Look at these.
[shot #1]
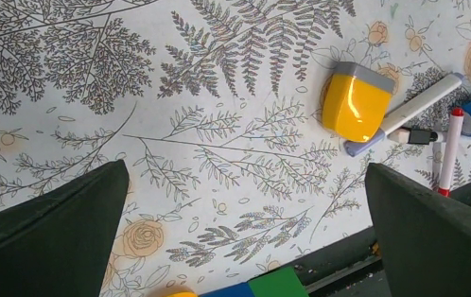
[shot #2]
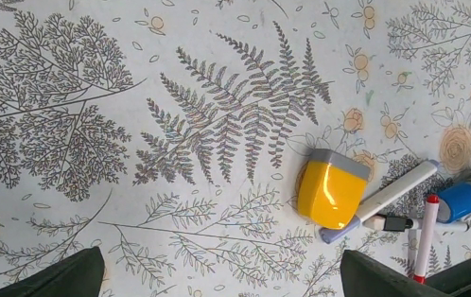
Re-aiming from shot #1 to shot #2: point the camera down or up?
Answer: Up.
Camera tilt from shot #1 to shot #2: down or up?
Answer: Up.
